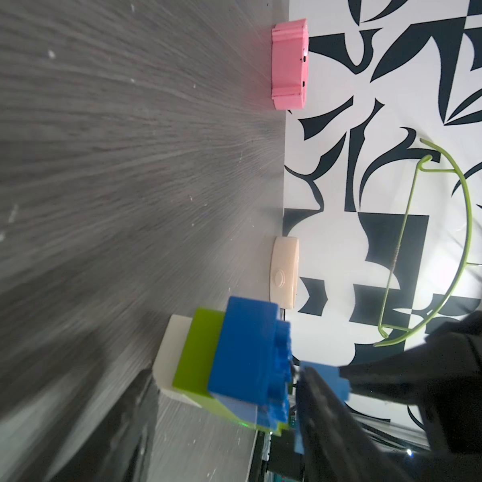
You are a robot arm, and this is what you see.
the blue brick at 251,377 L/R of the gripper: right
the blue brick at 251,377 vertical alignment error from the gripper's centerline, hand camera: up 0.3 cm
